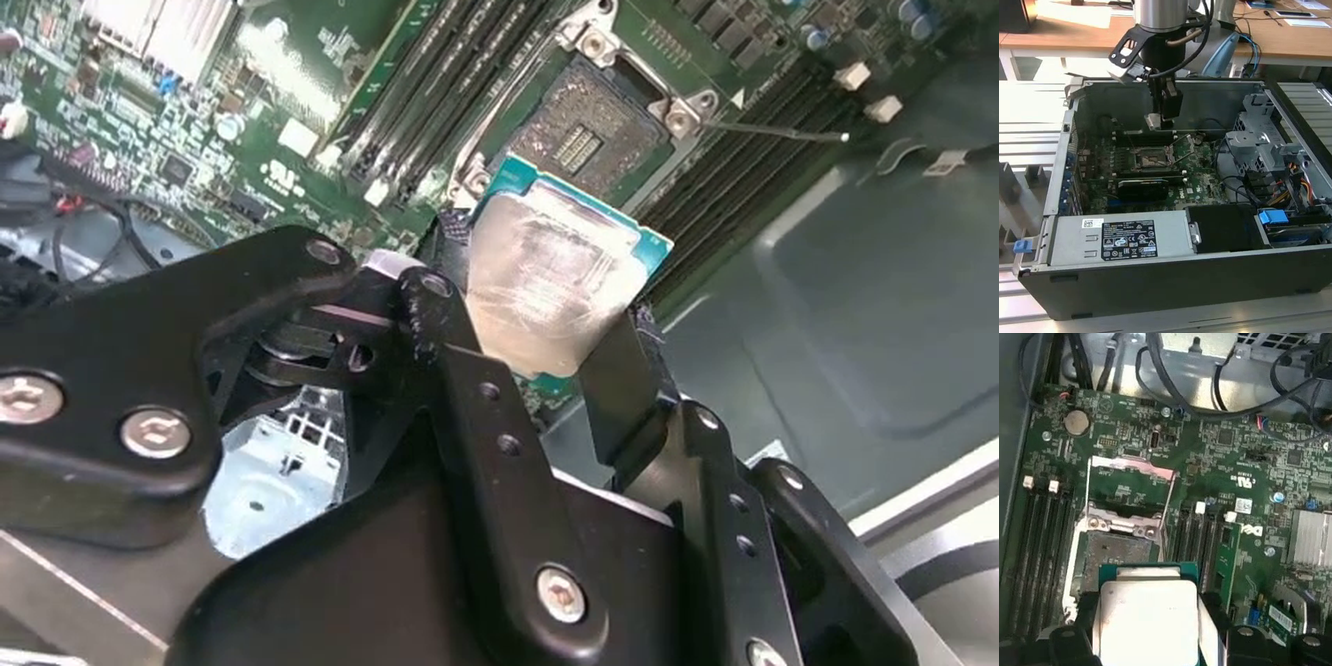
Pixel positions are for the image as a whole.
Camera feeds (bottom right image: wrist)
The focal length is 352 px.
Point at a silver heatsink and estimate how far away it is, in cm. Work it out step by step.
Position in the image: (1321, 540)
Edges: (1318, 566), (1324, 513)
Size in pixels = sqrt((1324 - 1318)^2 + (566 - 513)^2) = 53 px
Physical size ≈ 4.1 cm
Distance = focal length * physical size / size in pixels = 352 * 4.1 / 53 = 27.2 cm
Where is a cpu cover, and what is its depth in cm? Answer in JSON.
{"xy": [1127, 465], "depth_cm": 28.8}
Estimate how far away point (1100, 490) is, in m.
0.29
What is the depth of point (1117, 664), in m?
0.15
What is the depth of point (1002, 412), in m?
0.24
